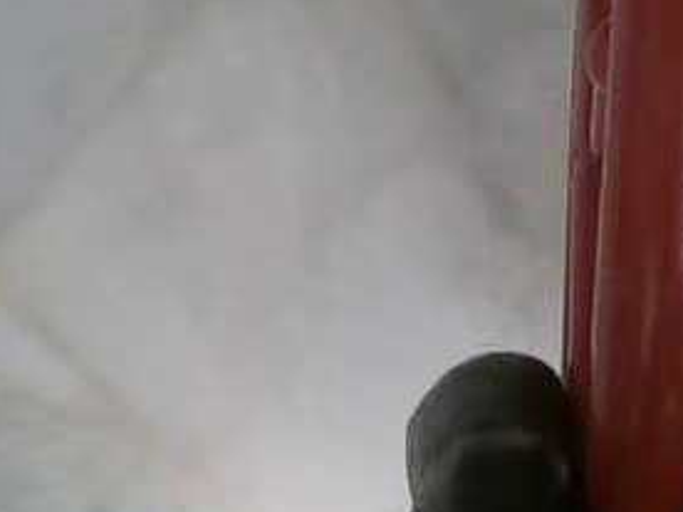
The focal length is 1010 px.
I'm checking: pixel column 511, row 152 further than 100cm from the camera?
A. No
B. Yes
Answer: A.
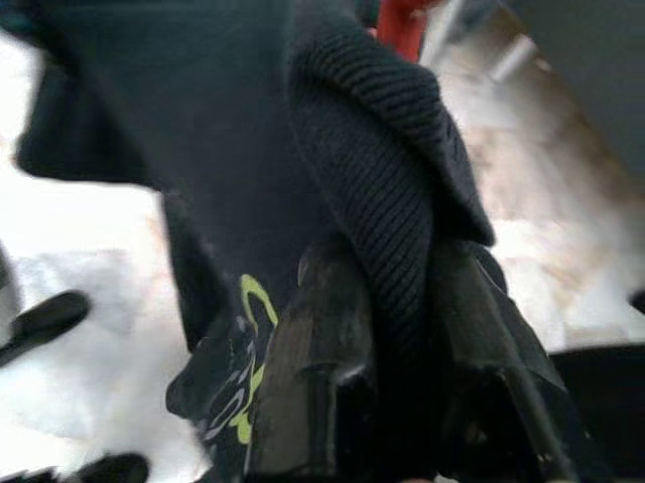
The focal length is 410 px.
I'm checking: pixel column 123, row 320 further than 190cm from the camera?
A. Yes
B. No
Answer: B.
